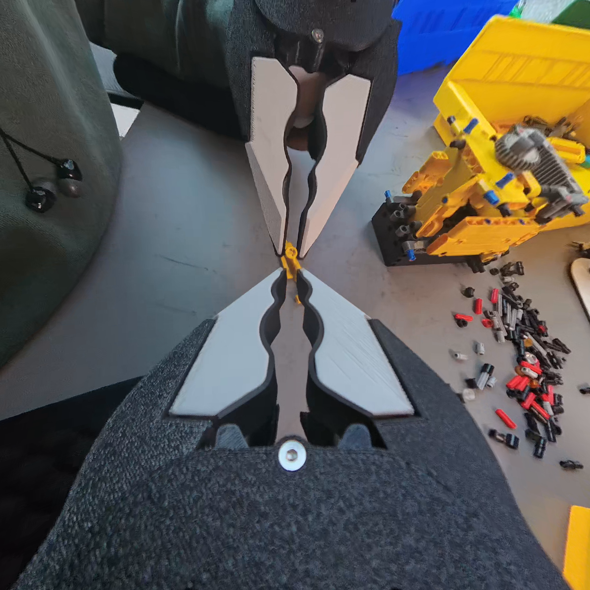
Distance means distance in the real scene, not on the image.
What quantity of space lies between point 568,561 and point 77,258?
15.17 inches

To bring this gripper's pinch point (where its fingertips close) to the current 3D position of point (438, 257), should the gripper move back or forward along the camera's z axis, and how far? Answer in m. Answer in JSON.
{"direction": "forward", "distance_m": 0.078}

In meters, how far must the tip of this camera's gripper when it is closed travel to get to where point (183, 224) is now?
0.119

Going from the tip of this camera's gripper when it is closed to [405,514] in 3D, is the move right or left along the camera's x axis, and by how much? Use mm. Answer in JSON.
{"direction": "right", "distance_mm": 19}

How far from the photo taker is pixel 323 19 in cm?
12.4

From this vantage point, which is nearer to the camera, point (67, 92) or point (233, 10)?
point (233, 10)

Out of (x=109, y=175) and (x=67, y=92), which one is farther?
(x=109, y=175)

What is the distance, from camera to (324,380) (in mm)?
72

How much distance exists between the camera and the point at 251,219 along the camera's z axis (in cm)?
22.4

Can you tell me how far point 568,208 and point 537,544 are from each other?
21.5 centimetres

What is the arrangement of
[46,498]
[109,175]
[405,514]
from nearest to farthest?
[405,514]
[46,498]
[109,175]

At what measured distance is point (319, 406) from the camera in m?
0.074

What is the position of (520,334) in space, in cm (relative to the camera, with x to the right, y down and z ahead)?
(20.9, 3.7, 23.0)

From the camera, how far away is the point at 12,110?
133 millimetres

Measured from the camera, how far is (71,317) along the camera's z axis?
0.166 metres

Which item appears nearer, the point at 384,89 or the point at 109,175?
the point at 384,89

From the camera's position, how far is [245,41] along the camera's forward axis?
12.6cm

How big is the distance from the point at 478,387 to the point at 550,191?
14.9cm

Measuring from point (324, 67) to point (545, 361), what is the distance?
0.961 ft

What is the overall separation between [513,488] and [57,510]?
28.1 centimetres

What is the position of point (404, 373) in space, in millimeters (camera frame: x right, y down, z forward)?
(33, 23, 74)

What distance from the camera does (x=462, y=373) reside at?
0.679 feet

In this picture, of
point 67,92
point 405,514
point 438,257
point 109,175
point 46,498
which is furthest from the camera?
point 438,257

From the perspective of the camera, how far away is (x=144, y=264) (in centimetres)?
18.9

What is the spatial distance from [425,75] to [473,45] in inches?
5.73

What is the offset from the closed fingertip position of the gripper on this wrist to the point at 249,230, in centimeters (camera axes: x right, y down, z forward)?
(-4.0, -4.3, 6.7)

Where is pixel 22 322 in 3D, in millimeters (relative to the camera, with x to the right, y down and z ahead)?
(-164, 17, 149)
